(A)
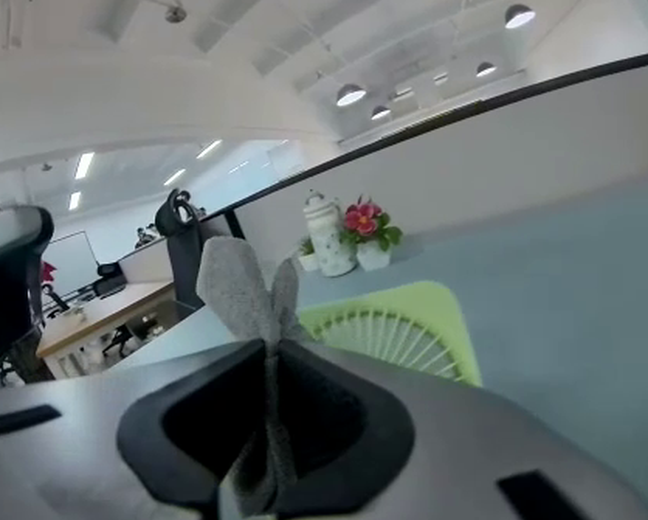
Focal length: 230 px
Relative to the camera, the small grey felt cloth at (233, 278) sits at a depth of 11 cm.
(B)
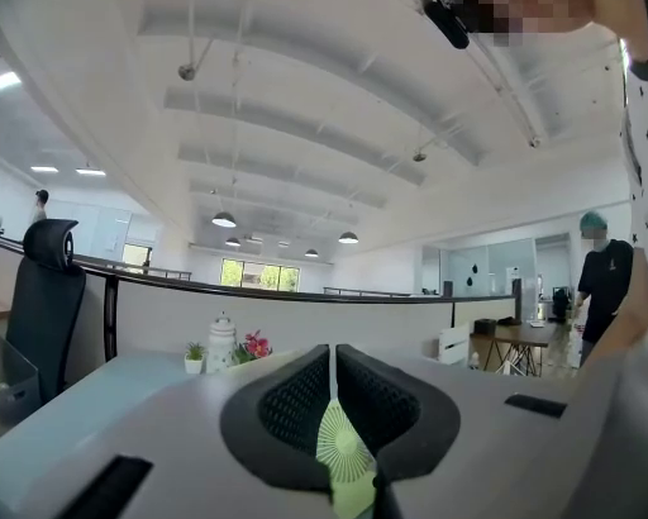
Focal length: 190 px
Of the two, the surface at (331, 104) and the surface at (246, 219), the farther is the surface at (246, 219).
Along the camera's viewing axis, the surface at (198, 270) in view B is 544 cm out.
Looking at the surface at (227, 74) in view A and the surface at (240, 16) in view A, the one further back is the surface at (227, 74) in view A.
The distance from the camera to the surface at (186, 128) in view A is 223 cm.
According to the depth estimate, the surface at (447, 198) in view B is 359 cm from the camera.
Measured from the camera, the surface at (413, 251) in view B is 444 cm away.
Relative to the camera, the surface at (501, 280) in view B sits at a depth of 363 cm.
